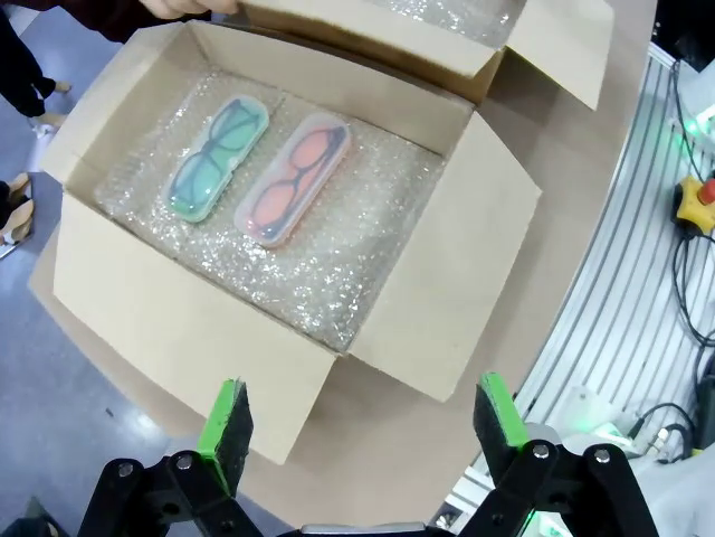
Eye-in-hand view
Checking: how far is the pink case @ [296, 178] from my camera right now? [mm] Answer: 446 millimetres
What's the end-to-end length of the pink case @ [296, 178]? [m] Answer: 0.168 metres
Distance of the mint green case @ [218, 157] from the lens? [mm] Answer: 419 millimetres
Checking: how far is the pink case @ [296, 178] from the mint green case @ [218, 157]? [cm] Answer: 9.4 centimetres
